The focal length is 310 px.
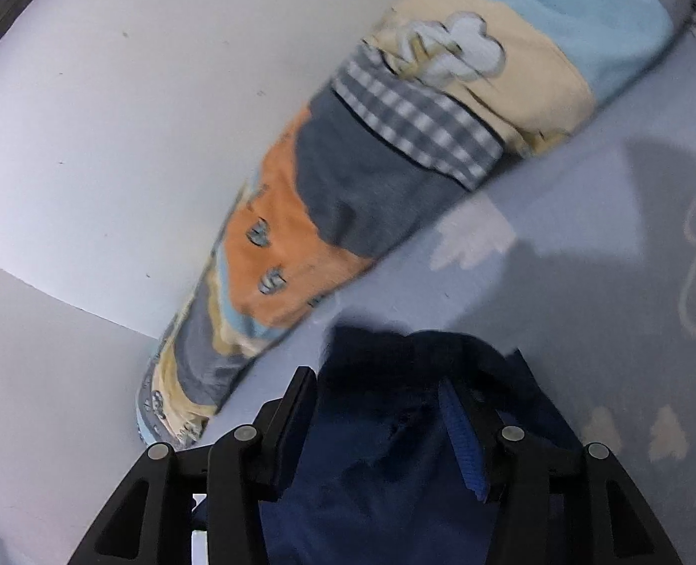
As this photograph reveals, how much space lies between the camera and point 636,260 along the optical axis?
0.378ft

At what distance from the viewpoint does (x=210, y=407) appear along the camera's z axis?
1.818 feet

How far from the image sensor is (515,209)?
0.666 feet

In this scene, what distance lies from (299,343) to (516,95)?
355mm

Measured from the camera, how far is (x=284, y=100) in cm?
64.8

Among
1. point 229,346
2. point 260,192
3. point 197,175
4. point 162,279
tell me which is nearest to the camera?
point 260,192

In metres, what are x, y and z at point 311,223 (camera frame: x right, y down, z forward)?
(-0.035, -0.055, 0.285)

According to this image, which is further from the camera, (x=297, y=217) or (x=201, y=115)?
(x=201, y=115)

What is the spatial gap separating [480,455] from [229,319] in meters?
0.367

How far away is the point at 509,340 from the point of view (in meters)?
0.173

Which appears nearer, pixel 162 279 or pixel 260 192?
pixel 260 192

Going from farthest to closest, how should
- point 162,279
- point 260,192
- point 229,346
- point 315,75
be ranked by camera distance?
point 162,279 > point 315,75 > point 229,346 > point 260,192

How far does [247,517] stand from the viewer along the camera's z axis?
4.6 centimetres

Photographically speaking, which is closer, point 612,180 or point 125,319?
point 612,180

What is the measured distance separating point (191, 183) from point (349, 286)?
0.663 meters

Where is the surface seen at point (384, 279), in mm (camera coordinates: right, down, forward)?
(36, -3, 300)

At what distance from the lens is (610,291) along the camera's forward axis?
0.126 m

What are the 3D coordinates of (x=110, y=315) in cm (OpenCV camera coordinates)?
(-100.7, 12.5, 100.5)

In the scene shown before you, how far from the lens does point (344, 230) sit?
0.902 feet

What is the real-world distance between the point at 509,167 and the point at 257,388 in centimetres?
44.2

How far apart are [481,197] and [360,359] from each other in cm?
18.4

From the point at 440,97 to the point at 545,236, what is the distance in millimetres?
124

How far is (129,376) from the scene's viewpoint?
94.5cm
